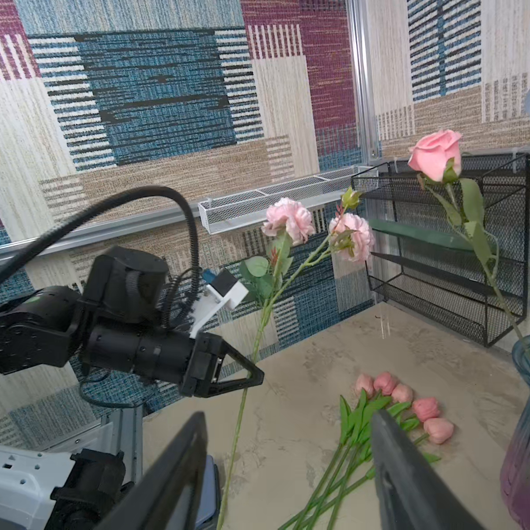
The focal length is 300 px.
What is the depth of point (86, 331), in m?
0.32
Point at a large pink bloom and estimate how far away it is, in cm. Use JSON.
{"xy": [437, 148], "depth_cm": 34.5}
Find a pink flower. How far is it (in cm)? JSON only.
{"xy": [287, 214], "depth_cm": 41.0}
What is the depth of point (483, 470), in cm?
44.1
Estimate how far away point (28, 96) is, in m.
0.53
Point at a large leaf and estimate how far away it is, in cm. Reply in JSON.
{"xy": [472, 197], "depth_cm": 34.0}
